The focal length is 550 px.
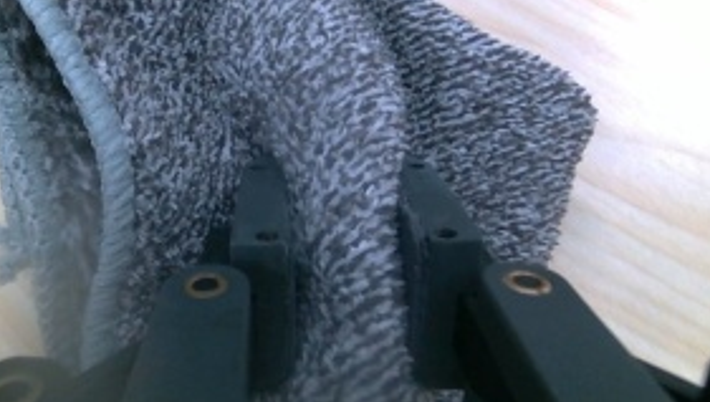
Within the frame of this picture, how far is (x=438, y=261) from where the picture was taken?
7.3cm

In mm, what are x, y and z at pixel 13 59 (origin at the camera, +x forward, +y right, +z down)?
(82, -56, -23)

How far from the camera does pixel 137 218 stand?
0.08 meters

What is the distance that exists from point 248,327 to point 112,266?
1.27 inches

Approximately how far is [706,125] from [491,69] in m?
0.10

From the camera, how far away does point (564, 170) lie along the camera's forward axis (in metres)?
0.11

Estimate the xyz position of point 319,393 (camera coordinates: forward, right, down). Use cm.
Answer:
(7.4, -0.5, 2.5)

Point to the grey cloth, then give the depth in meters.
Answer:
(319, 61), 0.087 meters

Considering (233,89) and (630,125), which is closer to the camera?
(233,89)

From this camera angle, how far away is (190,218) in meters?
0.09

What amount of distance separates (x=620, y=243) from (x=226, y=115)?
0.11m

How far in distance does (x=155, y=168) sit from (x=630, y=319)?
0.398 ft

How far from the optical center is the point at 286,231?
0.238 feet

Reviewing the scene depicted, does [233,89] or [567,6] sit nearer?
[233,89]

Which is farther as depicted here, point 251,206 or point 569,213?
point 569,213

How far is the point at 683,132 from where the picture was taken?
168 mm

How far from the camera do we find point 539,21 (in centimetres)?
17.6

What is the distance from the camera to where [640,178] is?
16.0 centimetres
